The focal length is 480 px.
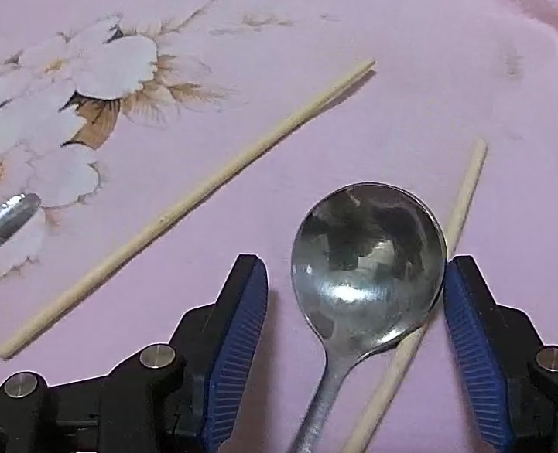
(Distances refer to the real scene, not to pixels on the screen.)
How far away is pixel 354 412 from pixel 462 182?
90mm

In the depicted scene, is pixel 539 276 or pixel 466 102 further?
pixel 466 102

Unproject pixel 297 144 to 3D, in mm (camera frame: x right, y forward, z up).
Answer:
(7, 182, 32)

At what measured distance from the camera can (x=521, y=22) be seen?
21.5cm

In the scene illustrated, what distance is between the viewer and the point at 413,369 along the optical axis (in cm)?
12.5

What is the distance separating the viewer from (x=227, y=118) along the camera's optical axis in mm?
195

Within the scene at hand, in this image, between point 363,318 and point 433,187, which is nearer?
point 363,318

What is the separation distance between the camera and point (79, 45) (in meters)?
0.234

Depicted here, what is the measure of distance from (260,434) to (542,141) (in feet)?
0.489

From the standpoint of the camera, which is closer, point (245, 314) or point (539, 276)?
point (245, 314)

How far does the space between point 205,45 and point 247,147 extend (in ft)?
0.254

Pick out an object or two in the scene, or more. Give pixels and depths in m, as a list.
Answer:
- pale wooden chopstick [391, 379]: 0.122 m

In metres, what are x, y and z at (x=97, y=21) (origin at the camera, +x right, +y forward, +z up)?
(-0.111, 0.249, 0.115)

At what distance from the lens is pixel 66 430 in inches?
2.96

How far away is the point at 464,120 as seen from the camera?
0.179 m

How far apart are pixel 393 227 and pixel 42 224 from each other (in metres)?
0.131

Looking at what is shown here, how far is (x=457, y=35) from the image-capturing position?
214mm

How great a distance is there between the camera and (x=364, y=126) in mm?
184
